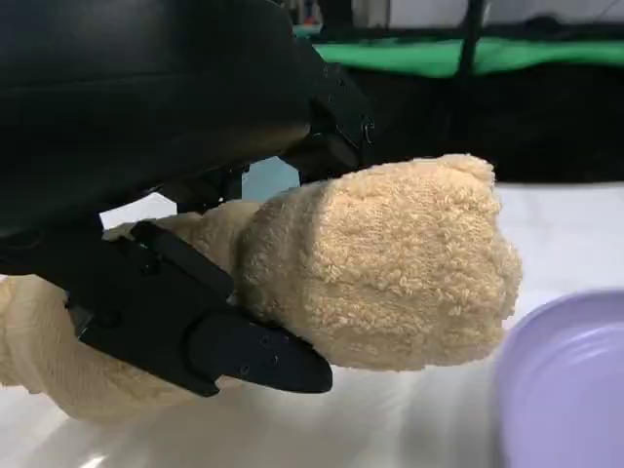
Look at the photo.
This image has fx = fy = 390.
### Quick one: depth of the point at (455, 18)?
It's about 77.1 cm away.

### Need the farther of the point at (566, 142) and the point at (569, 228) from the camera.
That's the point at (566, 142).

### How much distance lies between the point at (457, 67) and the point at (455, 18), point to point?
Somewhere around 14.4 cm.

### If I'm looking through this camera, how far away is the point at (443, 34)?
74.9 cm from the camera.

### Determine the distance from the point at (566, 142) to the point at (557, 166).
The distance is about 4.5 cm.

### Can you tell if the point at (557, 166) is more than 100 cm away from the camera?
No.

